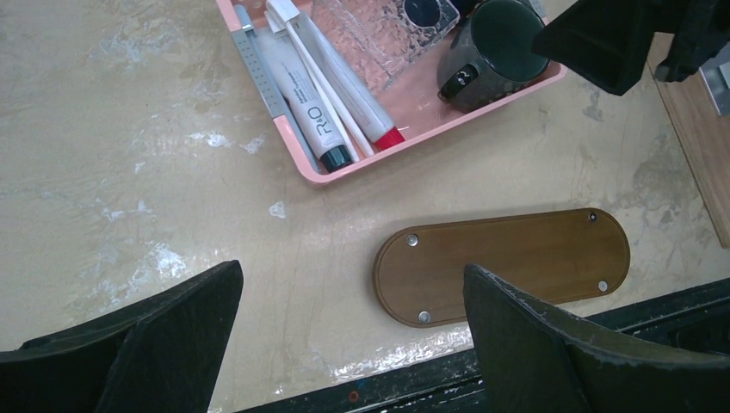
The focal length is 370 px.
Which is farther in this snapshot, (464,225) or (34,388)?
(464,225)

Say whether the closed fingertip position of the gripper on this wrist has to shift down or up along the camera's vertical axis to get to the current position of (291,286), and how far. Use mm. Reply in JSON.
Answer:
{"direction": "down", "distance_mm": 52}

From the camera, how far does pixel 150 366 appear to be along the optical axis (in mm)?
86

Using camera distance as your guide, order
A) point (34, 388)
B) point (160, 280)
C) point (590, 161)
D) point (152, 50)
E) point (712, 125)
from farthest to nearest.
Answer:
point (712, 125), point (590, 161), point (152, 50), point (160, 280), point (34, 388)

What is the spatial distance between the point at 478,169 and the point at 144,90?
359 millimetres

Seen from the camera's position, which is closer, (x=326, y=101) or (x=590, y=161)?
(x=326, y=101)

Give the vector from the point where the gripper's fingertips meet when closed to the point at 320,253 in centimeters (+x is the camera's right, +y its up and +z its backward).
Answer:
(-4.2, -2.1, -22.8)

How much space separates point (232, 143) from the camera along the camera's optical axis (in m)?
0.370

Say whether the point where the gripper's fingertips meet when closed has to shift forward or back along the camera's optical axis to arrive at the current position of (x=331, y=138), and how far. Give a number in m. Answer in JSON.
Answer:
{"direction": "forward", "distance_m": 0.210}

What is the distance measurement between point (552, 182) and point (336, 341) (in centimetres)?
31.5

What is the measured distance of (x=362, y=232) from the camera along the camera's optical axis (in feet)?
1.276

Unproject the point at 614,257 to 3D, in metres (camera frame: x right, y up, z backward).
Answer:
(0.283, -0.057, -0.426)

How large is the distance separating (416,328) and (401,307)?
45 mm

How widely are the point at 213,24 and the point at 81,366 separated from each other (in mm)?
400

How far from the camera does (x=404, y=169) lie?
1.342 feet

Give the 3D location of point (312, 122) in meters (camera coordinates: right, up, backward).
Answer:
(-0.056, 0.082, -0.357)

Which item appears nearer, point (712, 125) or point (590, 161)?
point (590, 161)

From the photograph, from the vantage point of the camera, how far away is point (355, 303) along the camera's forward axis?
0.377 meters

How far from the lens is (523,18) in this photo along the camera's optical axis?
36.5 cm

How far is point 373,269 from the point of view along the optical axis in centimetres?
36.3

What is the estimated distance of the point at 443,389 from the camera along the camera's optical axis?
1.273 ft

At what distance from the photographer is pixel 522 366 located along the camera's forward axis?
0.090 meters

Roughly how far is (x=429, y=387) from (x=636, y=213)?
0.347 m

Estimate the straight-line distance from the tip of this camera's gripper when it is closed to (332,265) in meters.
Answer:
0.234

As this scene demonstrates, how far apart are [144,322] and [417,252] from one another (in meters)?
0.304

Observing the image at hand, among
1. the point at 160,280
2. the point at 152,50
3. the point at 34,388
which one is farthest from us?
the point at 152,50

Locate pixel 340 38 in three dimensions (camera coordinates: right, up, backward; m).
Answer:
(-0.027, 0.157, -0.342)
